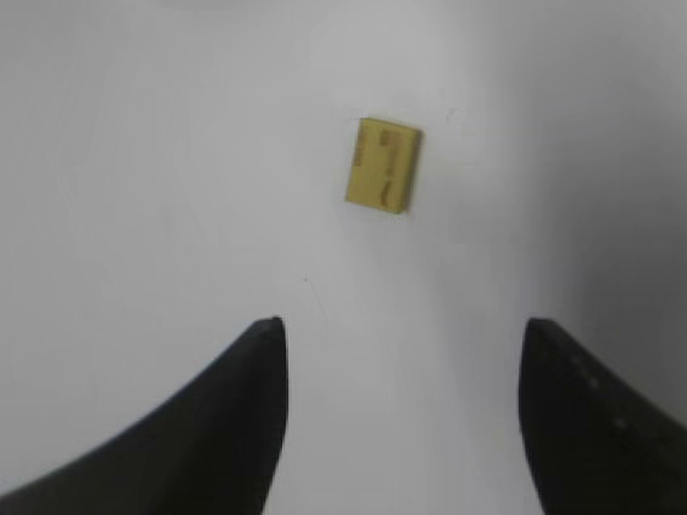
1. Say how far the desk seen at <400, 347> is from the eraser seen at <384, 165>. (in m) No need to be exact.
0.07 m.
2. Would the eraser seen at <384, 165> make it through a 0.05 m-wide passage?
Yes.
